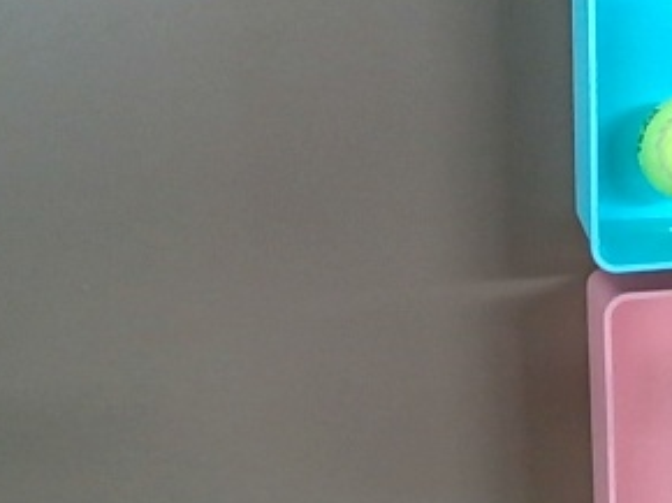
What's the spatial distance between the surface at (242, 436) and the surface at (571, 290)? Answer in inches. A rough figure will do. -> Roughly 10in in a straight line.
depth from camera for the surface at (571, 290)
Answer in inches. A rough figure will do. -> 24in from the camera.
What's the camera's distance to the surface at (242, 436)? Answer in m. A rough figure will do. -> 0.65m.
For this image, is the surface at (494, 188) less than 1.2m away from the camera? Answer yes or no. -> Yes
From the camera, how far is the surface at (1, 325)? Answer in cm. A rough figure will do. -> The surface at (1, 325) sits about 65cm away.
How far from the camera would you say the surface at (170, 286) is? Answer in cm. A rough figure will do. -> The camera is 63cm from the surface at (170, 286).
